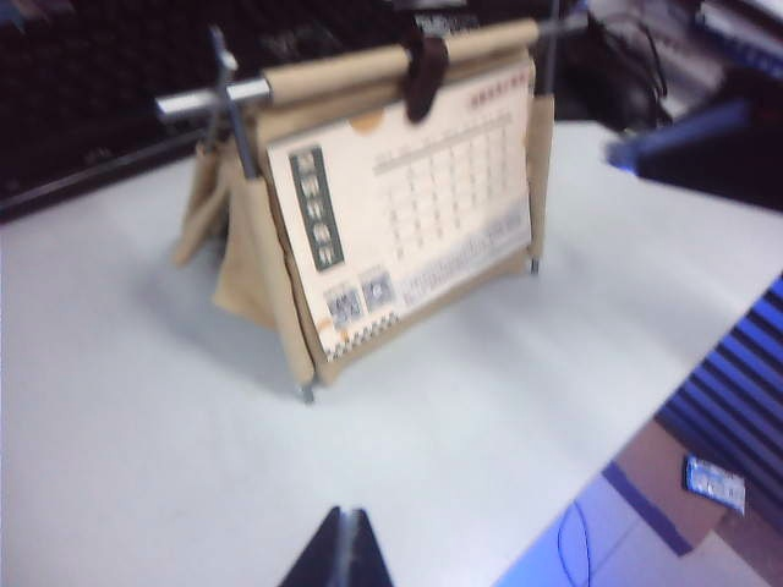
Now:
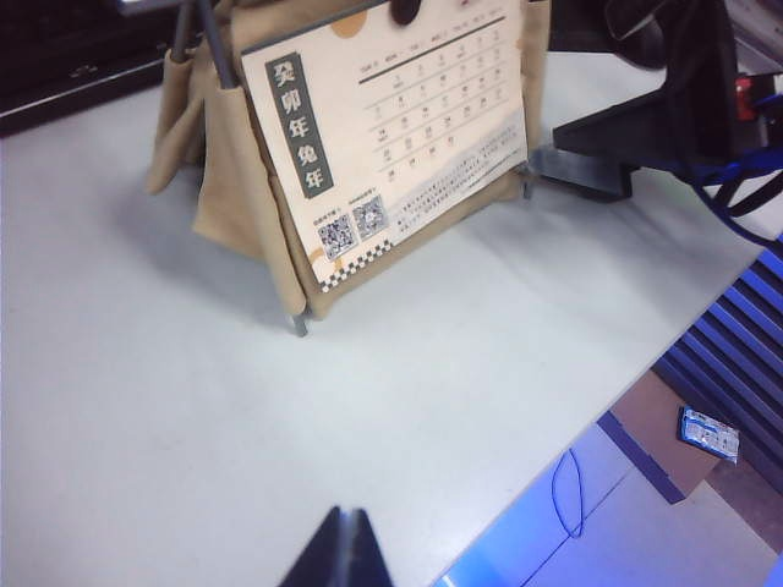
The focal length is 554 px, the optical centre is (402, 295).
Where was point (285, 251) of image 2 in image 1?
[298, 322]
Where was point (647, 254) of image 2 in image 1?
[642, 315]
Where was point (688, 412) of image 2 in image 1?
[692, 461]
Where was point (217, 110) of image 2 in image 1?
[240, 195]
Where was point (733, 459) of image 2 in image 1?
[740, 508]
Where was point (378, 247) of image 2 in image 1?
[383, 319]
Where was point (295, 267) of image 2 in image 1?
[305, 337]
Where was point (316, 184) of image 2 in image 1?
[328, 260]
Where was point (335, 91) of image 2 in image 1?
[346, 176]
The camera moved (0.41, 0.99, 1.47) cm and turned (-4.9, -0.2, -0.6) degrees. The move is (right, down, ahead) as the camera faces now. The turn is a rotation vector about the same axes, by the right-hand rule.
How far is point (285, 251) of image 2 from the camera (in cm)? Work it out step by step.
Same point in image 1: (298, 322)
Lens distortion: small
With the camera's turn undone = (298, 322) rotated by (4.9, 0.2, 0.6) degrees = (300, 274)
Shift in y = 274 - 251 = 23 px
Pixels from centre = 274 - 295 = -21 px
Depth = (focal length · move down - pixels from centre · move ahead) / shift = (554 · 0.99 - (-21) · 1.47) / 23 = (548.46 - (-30.87)) / 23 = 579.33 / 23 = 25.2 cm
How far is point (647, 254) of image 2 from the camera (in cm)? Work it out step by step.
Same point in image 1: (642, 315)
Lens distortion: small
With the camera's turn undone = (642, 315) rotated by (4.9, 0.2, 0.6) degrees = (644, 270)
Shift in y = 270 - 254 = 16 px
Pixels from centre = 270 - 295 = -25 px
Depth = (focal length · move down - pixels from centre · move ahead) / shift = (554 · 0.99 - (-25) · 1.47) / 16 = (548.46 - (-36.75)) / 16 = 585.21 / 16 = 36.6 cm
